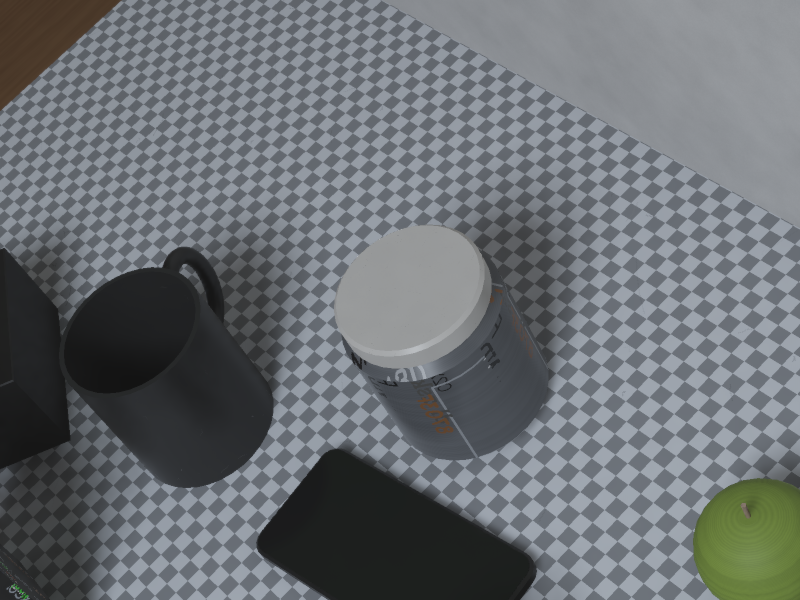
dist the mug at pixel 188,399 to the jar at pixel 441,342 = 0.160 m.
the point at 427,221 to the phone at pixel 386,541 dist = 0.220 m.
far object the jar at pixel 441,342 vs the point at 427,221 = The point at 427,221.
